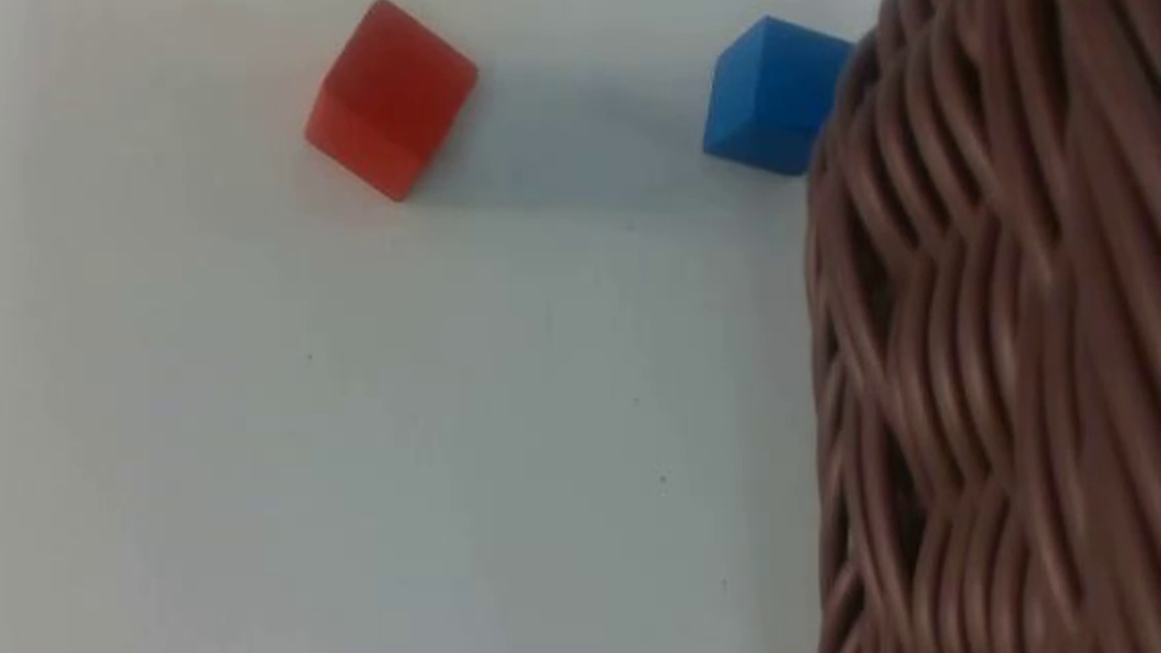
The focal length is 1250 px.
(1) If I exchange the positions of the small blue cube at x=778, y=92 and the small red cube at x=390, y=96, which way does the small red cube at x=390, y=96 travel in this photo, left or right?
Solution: right
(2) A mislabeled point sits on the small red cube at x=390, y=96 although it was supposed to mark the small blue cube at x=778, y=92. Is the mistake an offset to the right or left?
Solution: left
